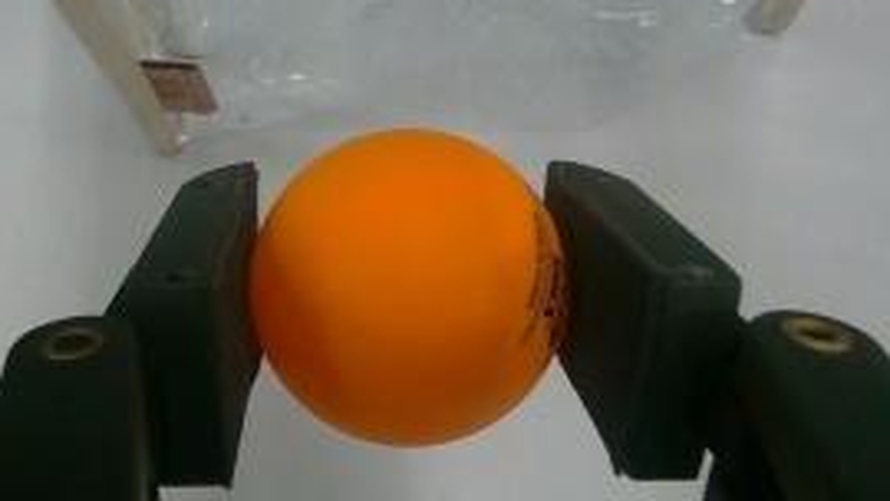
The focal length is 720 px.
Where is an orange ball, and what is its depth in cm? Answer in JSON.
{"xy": [407, 265], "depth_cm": 8.7}
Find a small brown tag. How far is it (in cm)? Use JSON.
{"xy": [176, 77], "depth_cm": 21.6}
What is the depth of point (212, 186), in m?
0.104
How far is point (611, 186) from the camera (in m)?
0.100
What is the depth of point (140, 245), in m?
0.259
